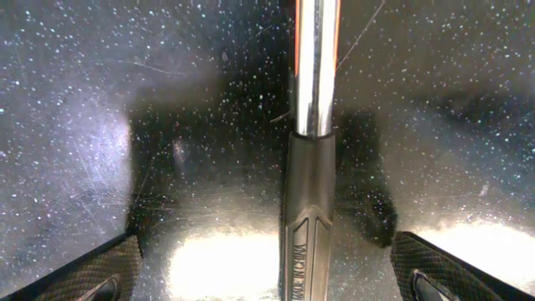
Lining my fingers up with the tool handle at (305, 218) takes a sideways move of 1.2 cm right.
